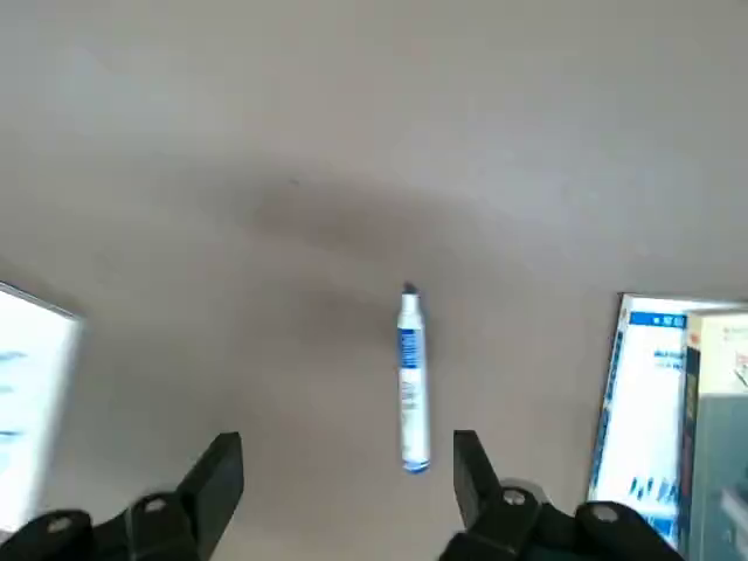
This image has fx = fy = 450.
<question>Tell the distance of the fingers tips to the marker. Report lengths in centimetres. No need to be exact. Tell me briefly.</question>
<answer>The gap from the gripper tips to the marker is around 16 centimetres.</answer>
